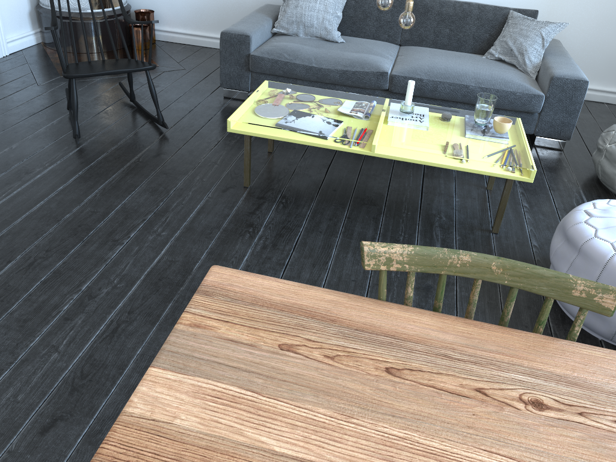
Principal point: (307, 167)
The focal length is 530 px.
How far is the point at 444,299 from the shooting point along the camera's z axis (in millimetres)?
2099

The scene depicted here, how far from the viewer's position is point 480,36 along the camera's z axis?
388 centimetres

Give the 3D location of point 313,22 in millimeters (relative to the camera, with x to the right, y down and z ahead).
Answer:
(37, -1054, 3842)

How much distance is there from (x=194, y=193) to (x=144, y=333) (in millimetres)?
933

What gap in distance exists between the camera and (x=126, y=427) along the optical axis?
76 cm

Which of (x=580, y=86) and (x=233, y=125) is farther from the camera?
(x=580, y=86)

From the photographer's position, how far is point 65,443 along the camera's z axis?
1.47 meters

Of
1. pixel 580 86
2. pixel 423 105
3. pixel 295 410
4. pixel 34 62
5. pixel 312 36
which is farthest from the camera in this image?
pixel 423 105

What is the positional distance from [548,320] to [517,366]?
1.30 m

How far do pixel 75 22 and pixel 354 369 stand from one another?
4273mm

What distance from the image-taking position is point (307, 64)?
3.53 meters

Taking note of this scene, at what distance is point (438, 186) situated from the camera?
2.89 meters

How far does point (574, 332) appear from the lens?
3.19 ft

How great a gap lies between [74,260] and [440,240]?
158 centimetres

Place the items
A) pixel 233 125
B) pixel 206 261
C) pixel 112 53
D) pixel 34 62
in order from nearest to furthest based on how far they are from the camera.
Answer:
1. pixel 206 261
2. pixel 233 125
3. pixel 34 62
4. pixel 112 53

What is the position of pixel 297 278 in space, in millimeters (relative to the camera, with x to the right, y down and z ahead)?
(-43, 449, 2142)

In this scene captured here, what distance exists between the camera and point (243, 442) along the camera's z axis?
749 millimetres

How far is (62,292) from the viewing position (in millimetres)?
1981

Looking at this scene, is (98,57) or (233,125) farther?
(98,57)

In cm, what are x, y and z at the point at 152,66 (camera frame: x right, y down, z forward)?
(-91, -60, 311)

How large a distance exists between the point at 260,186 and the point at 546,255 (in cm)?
140

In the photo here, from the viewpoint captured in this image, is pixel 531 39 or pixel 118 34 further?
pixel 118 34

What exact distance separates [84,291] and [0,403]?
19.4 inches
